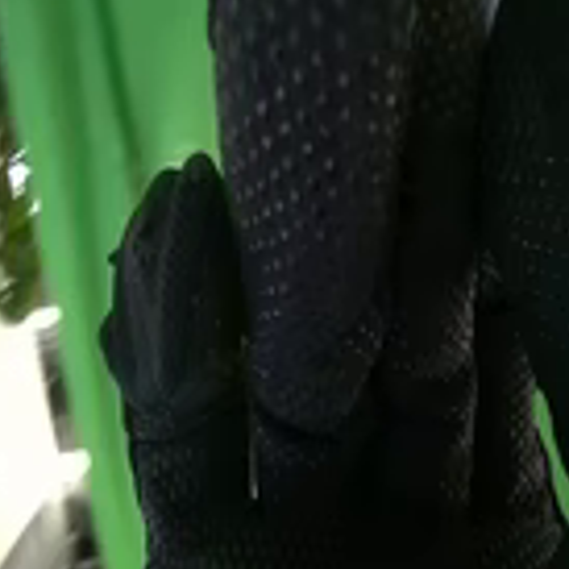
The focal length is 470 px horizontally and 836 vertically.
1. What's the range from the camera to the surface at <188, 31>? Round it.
I'd estimate 122 cm.
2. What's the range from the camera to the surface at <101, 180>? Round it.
I'd estimate 131 cm.
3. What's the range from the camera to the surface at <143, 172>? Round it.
I'd estimate 128 cm.
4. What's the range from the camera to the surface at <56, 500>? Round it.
I'd estimate 359 cm.
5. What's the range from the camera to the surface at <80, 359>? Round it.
I'd estimate 137 cm.
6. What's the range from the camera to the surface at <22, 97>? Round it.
I'd estimate 127 cm.
